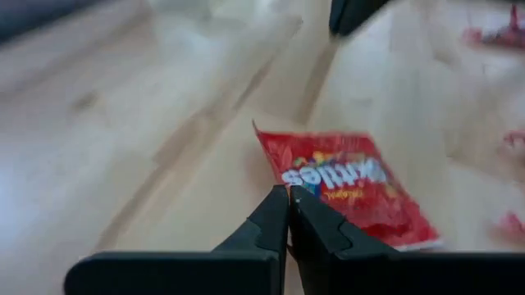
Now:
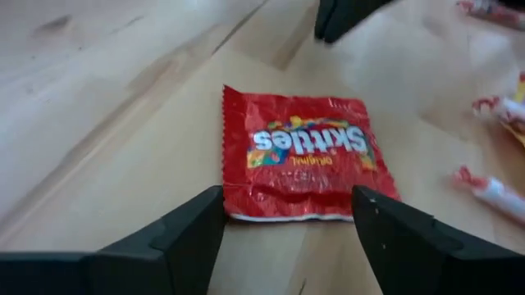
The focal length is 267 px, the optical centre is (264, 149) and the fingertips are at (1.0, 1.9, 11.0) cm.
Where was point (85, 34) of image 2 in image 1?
[113, 108]
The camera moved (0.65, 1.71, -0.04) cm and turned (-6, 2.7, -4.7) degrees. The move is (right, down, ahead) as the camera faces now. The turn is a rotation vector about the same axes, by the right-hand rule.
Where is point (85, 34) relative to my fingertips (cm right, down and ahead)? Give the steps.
Same point in image 1: (113, 108)
Lens distortion: small
With the camera's turn undone = (113, 108) rotated by (6, -2.7, 4.7) degrees = (97, 64)
Disparity in y = 64 - 34 = 30 px
Pixels from centre = 64 - 149 = -85 px
Depth = (focal length · move down - pixels from centre · move ahead) / disparity = (267 · 1.71 - (-85) · (-0.04)) / 30 = (456.57 - 3.4) / 30 = 453.17 / 30 = 15.1 cm
Right of the camera ≈ -10.3 cm
Down from the camera ≈ -6.6 cm
From the fingertips = (right, down, depth) - fingertips = (-10.3, -6.6, 15.1) - (1.0, 1.9, 11.0) = (-11.3, -8.5, 4.1) cm
If I closed now, would that point be between the fingertips? no
